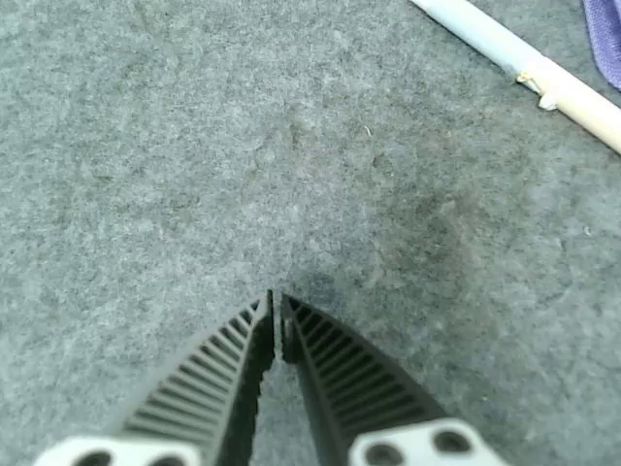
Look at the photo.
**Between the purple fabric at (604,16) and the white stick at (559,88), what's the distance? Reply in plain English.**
The distance of the purple fabric at (604,16) from the white stick at (559,88) is about 0.053m.

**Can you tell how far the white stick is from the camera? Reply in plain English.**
The white stick lies at roughly 0.172m from the camera.

